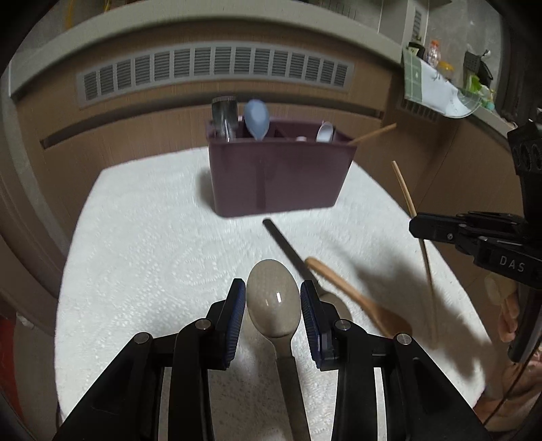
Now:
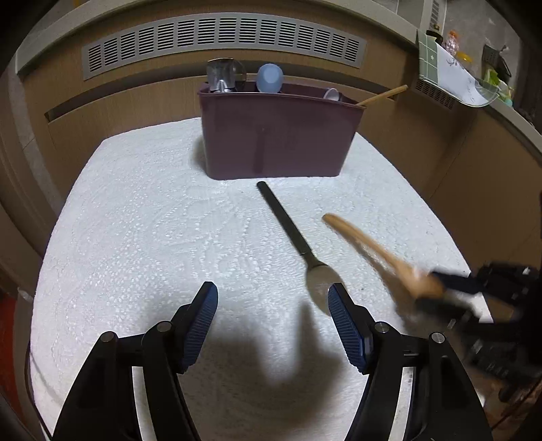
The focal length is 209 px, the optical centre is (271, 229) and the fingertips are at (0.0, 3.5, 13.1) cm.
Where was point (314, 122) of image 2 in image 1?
[312, 163]
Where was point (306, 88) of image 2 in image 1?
[301, 126]
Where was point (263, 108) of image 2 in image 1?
[267, 155]
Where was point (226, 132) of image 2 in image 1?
[232, 176]
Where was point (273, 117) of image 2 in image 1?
[276, 162]
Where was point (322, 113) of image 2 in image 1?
[319, 155]
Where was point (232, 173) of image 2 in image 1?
[239, 210]
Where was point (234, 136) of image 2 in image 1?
[241, 180]
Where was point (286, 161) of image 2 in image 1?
[287, 197]
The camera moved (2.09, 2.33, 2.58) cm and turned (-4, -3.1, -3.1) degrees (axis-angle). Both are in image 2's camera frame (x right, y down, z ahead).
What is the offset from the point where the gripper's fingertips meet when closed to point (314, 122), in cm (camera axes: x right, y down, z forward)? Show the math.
Same point in image 1: (312, 163)
Lens distortion: too large to triangulate
Depth by eye ≈ 20.0 cm
Right of the camera ≈ 4.6 cm
Down from the camera ≈ -11.5 cm
From the fingertips = (right, down, depth) - fingertips = (4.6, -11.5, 20.0) - (0.0, 3.5, 13.1) = (4.6, -15.0, 6.9) cm
Between the fingers? no
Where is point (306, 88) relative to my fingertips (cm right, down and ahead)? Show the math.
Same point in image 1: (301, 126)
Lens distortion: too large to triangulate
Depth by eye ≈ 23.0 cm
Right of the camera ≈ 4.6 cm
Down from the camera ≈ -18.7 cm
From the fingertips = (right, down, depth) - fingertips = (4.6, -18.7, 23.0) - (0.0, 3.5, 13.1) = (4.6, -22.2, 9.9) cm
Between the fingers? no
